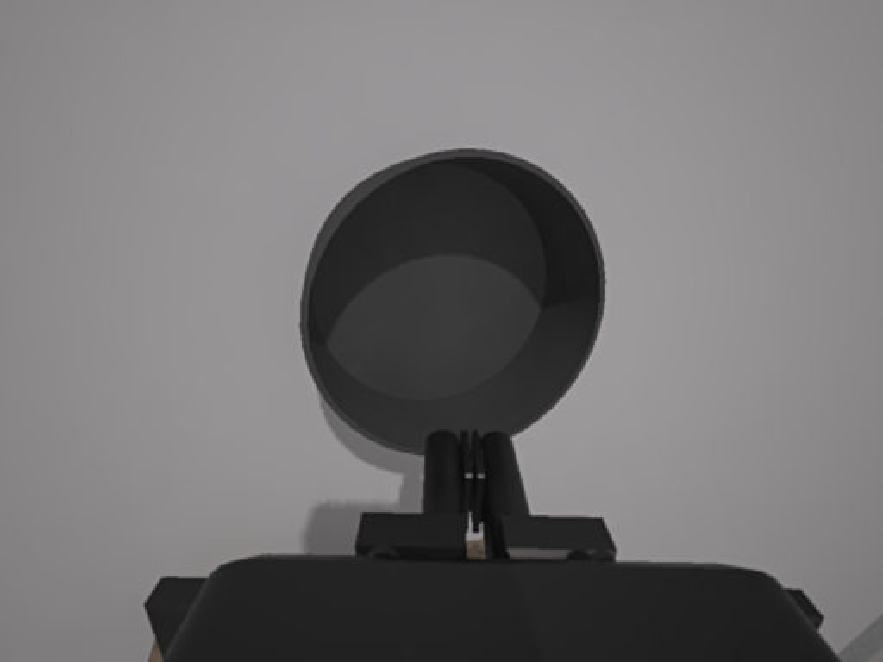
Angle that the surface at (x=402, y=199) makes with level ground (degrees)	0
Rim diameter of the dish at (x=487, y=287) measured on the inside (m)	0.10
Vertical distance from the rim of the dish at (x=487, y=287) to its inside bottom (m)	0.03
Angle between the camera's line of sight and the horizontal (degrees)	64
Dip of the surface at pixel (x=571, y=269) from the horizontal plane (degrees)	88
